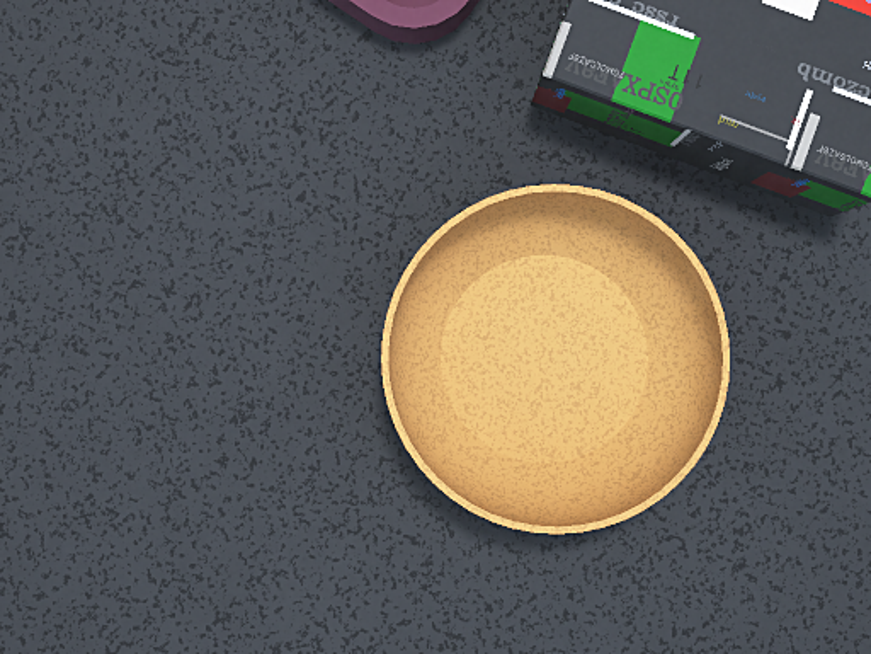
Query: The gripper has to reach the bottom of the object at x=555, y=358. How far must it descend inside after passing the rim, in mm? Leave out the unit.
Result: 35
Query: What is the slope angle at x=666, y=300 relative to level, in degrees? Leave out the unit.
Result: 50
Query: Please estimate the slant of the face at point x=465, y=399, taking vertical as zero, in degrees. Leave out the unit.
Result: 90
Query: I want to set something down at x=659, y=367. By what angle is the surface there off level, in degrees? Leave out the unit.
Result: 40
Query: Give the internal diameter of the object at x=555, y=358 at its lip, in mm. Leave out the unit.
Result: 115
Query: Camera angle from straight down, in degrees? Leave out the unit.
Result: 2
